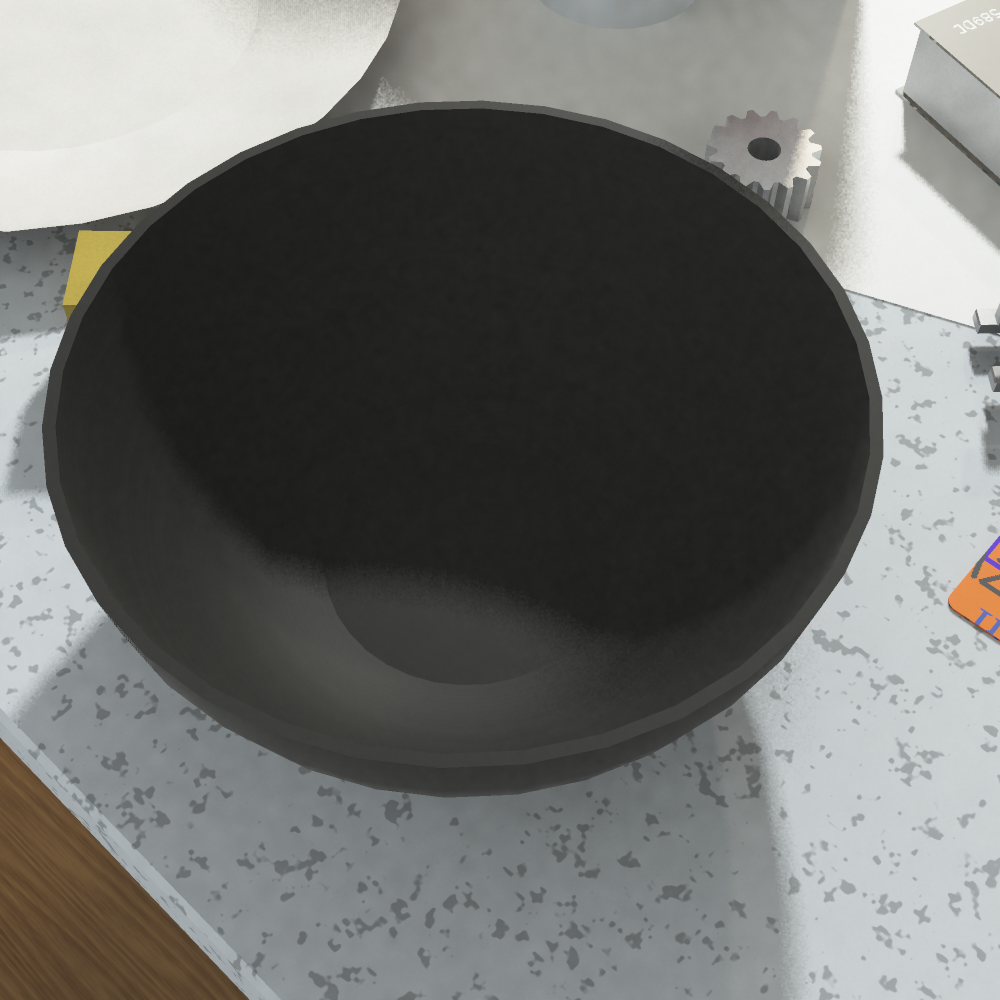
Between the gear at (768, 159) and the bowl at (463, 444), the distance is 14 centimeters.
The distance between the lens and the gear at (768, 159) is 49 centimeters.
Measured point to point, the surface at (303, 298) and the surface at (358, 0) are 15 centimeters apart.
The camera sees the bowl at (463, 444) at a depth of 44 centimeters.
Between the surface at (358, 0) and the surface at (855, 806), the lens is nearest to the surface at (855, 806).
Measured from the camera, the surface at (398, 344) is 44 centimeters away.
